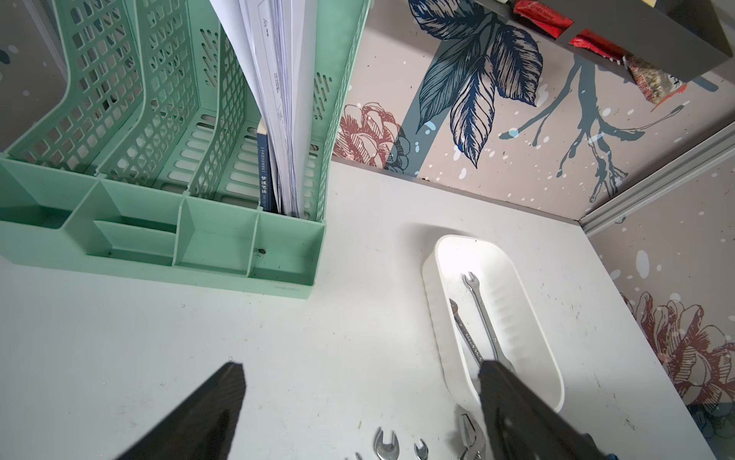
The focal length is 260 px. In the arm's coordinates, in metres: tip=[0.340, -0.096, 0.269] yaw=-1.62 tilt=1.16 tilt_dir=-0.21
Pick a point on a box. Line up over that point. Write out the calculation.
Box: at (431, 295)
Spot straight below the gripper: (284, 416)
Offset right in the image ≈ 0.201 m
Offset up in the image ≈ 0.152 m
Image right, in the arm's axes = (cos(yaw), sin(yaw)) = (cos(-1.62), sin(-1.62)) = (-0.049, -0.999)
Image up, in the arm's axes = (-sin(yaw), cos(yaw)) = (0.999, -0.049)
Move = offset right · image right + offset up · image up = 0.201 · (-0.049, -0.999) + 0.152 · (0.999, -0.049) = (0.142, -0.208) m
Goal = tip + move = (0.340, -0.096) + (0.142, -0.208) = (0.482, -0.304) m
Distance to move = √(0.142² + (-0.208)²) = 0.252 m
Lined up before moving (within 0.02 m)? 0.252 ≥ 0.02, so no
